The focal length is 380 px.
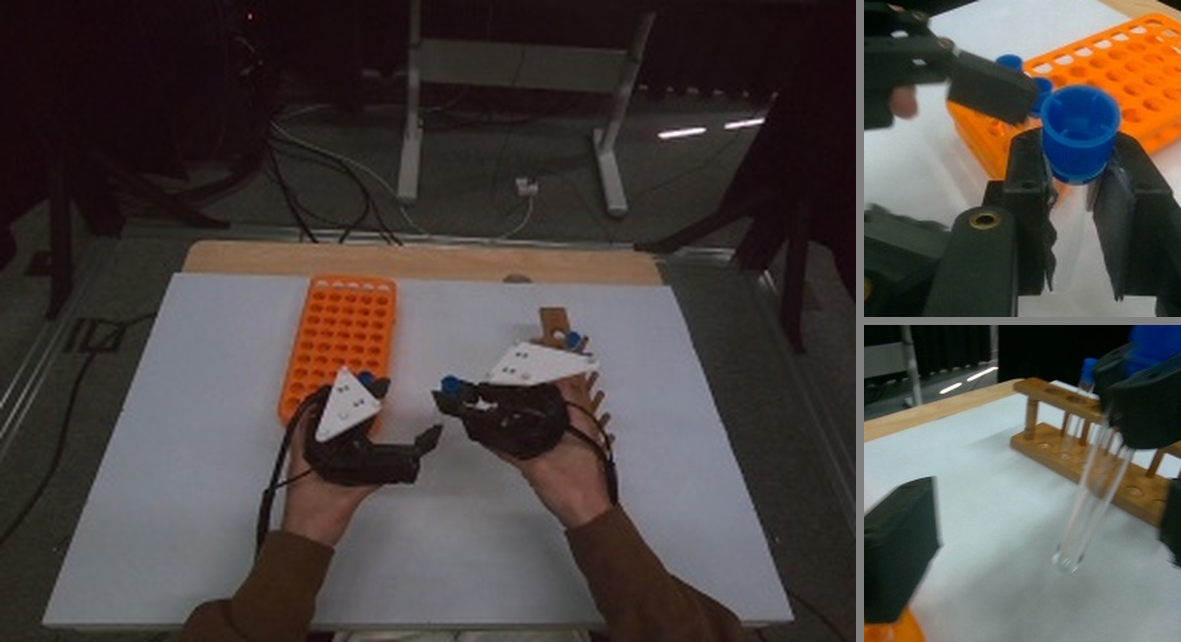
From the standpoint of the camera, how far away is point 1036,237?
78mm

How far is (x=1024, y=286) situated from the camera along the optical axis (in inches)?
3.26

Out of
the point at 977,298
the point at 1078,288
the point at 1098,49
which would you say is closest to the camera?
the point at 977,298

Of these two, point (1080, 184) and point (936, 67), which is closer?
point (1080, 184)

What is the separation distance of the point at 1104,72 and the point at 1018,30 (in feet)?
0.60

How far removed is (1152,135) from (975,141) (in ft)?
0.43

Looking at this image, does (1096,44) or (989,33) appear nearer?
(1096,44)

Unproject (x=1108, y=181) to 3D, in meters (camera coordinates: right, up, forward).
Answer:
(0.019, -0.005, 0.085)

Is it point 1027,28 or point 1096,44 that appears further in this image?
point 1027,28

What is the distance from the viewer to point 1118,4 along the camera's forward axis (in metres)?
0.53

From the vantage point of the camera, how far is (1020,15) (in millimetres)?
488

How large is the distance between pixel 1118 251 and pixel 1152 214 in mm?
12

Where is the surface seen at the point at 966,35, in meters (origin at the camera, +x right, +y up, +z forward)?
(-0.068, 0.151, 0.463)

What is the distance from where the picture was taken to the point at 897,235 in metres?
0.09

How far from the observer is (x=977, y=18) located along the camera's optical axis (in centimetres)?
49.0

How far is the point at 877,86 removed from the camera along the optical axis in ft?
0.52

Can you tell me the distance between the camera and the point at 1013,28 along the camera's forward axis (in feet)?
1.53

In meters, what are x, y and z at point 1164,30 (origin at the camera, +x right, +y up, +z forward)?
(0.140, 0.126, 0.364)

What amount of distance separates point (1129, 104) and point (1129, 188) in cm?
23.0

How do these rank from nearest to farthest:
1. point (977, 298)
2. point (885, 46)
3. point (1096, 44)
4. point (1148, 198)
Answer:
point (977, 298) < point (1148, 198) < point (885, 46) < point (1096, 44)

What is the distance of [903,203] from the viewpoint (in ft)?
0.99

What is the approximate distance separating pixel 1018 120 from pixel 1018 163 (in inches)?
3.78
